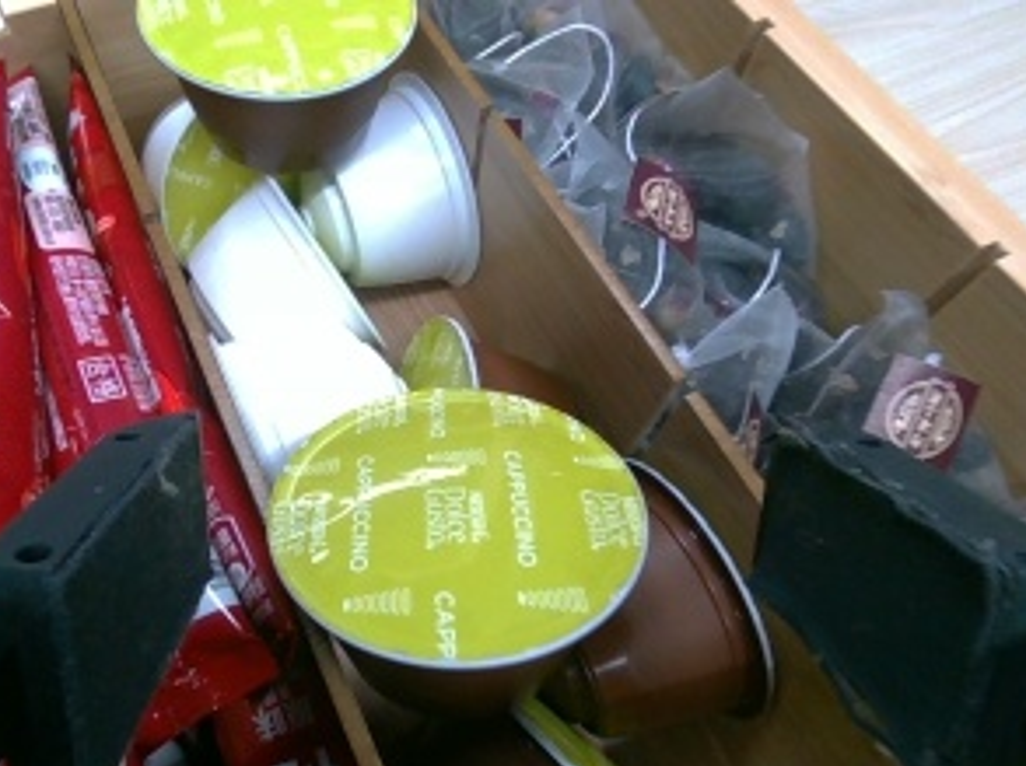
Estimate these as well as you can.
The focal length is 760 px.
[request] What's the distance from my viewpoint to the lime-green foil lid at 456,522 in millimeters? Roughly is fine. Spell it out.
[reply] One hundred four millimetres
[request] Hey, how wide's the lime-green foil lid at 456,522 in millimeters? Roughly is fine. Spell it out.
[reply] Fifty-one millimetres
